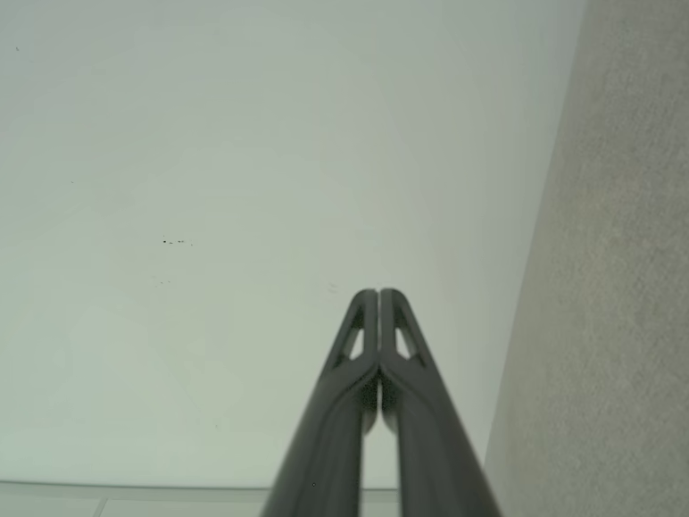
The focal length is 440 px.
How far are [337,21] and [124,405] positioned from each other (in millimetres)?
711

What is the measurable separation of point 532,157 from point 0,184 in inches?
27.79

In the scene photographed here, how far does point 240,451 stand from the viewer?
825 millimetres

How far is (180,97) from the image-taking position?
1.824 feet

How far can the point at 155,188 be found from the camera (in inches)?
23.67

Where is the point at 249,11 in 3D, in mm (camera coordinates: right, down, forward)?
(-108, -281, 511)

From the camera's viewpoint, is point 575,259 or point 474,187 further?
point 474,187

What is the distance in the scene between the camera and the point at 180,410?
2.567 ft

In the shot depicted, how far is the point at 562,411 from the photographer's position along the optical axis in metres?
0.31

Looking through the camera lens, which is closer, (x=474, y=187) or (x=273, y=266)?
(x=474, y=187)

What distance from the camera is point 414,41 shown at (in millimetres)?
508

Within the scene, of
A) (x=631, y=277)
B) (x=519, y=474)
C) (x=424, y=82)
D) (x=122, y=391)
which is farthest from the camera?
(x=122, y=391)

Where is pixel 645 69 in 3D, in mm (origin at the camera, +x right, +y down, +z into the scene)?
(156, -99, 216)

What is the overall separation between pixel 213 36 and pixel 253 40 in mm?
46

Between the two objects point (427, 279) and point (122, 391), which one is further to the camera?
point (122, 391)

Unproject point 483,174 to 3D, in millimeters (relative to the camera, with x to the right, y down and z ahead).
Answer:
(182, -111, 566)

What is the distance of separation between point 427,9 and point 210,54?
0.850 ft

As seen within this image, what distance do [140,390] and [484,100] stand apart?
0.71m

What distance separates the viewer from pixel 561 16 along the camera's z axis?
1.585ft

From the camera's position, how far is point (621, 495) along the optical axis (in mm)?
227

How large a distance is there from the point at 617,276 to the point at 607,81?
0.390ft

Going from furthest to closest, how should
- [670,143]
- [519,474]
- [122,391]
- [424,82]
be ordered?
1. [122,391]
2. [424,82]
3. [519,474]
4. [670,143]

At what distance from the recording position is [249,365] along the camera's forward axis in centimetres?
72.7
